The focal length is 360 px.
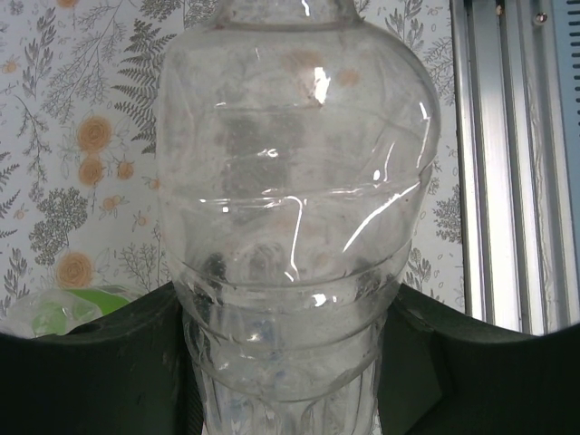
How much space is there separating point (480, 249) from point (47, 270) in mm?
426

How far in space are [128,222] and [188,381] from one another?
28.9cm

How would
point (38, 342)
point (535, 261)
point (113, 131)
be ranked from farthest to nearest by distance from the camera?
point (113, 131) → point (535, 261) → point (38, 342)

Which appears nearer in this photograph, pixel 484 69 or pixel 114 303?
pixel 114 303

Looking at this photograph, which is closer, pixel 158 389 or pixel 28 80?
pixel 158 389

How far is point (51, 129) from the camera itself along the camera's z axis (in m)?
0.387

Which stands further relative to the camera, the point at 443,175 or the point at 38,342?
the point at 443,175

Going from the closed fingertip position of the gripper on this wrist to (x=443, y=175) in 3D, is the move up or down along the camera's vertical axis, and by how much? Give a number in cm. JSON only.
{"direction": "up", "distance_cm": 5.9}

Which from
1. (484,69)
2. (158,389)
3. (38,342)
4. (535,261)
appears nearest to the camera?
(38,342)

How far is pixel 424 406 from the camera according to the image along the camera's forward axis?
7.6 centimetres

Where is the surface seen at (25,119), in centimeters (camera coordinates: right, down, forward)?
(-29.1, -11.1, 39.3)

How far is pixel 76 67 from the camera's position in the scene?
39.3 cm

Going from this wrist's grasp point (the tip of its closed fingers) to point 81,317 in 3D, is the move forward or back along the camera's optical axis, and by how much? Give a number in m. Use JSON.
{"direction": "forward", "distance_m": 0.090}

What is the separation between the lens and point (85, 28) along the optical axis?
1.309ft

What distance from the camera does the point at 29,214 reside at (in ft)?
1.234

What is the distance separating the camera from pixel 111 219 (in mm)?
363

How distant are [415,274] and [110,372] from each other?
0.978 ft

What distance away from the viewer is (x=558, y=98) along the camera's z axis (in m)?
0.325

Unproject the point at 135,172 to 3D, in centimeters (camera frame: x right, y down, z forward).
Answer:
(-15.7, -4.7, 36.7)

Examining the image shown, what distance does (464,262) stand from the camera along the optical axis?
318 mm

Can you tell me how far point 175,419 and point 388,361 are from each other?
0.062m

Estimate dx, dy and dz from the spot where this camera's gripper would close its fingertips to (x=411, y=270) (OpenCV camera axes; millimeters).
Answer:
(112, 29, 172)

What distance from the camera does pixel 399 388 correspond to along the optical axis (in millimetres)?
94

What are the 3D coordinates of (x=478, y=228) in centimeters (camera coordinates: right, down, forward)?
(17.3, 1.0, 31.9)

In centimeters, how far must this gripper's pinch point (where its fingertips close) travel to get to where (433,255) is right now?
21.7

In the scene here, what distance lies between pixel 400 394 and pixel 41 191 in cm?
41.6

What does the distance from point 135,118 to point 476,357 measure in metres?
0.395
